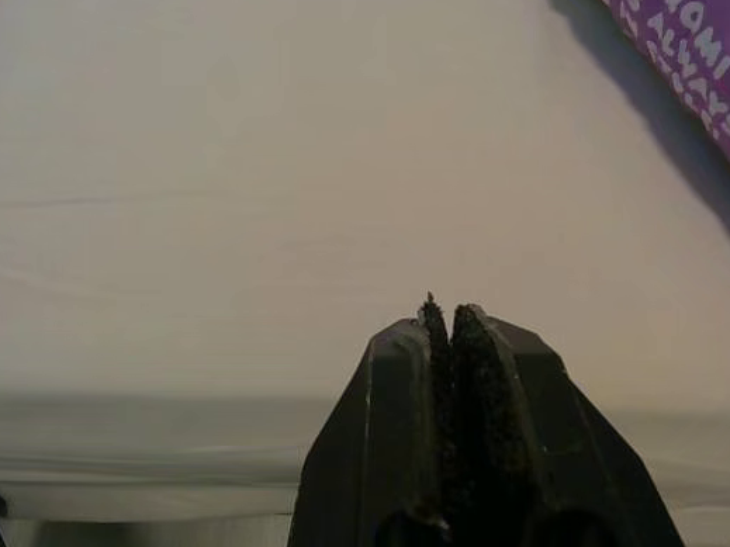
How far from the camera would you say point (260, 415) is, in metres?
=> about 0.218 m
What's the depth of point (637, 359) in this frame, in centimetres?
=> about 19.8 cm
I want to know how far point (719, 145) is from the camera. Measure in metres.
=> about 0.209 m
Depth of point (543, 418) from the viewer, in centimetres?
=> about 6.7 cm
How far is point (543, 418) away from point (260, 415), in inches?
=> about 6.6 in
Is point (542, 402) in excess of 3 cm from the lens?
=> yes
